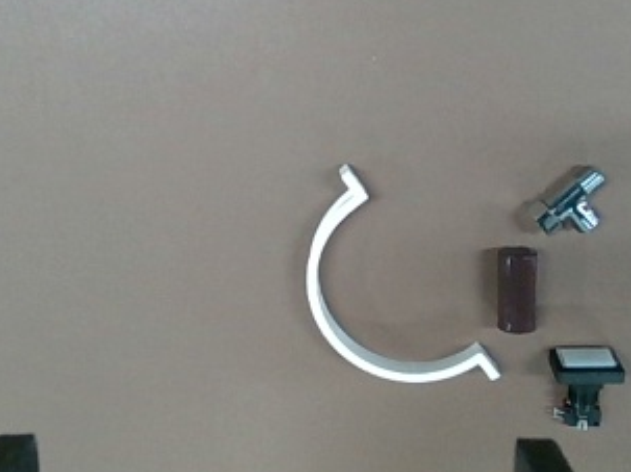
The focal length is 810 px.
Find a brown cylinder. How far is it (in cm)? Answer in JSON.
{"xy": [517, 263], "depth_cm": 59.4}
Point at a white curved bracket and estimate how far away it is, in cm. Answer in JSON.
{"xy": [475, 356], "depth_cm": 61.4}
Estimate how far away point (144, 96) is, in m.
0.61
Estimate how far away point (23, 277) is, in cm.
64.1
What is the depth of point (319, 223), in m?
0.62
